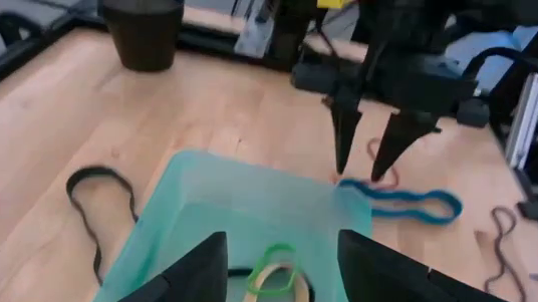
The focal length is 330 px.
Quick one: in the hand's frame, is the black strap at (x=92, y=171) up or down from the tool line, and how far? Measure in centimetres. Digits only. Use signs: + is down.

5.0

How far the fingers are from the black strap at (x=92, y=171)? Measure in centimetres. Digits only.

30.1

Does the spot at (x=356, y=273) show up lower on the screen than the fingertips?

yes

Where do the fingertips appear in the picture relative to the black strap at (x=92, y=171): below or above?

below

